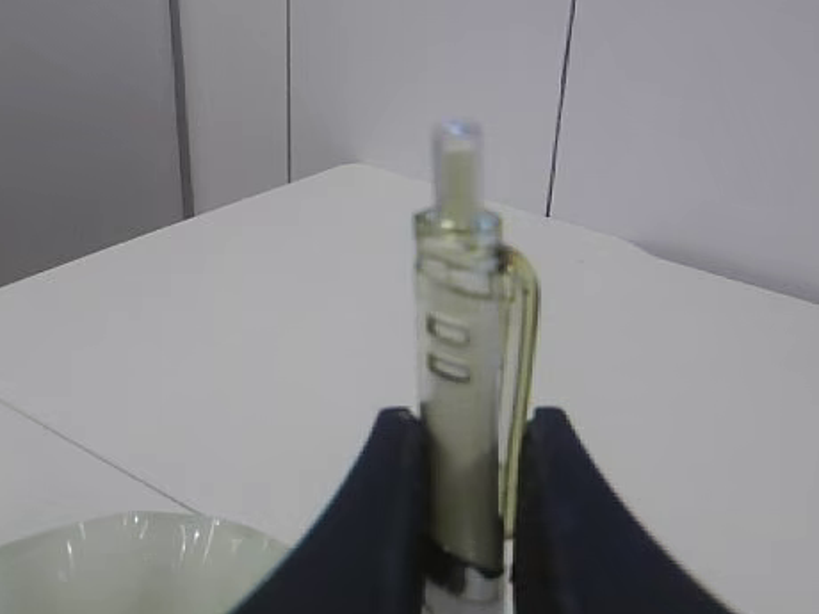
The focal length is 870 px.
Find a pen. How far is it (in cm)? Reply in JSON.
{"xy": [476, 287], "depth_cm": 10.3}
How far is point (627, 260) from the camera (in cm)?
95.2
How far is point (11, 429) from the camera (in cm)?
60.7
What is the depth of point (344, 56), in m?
1.12
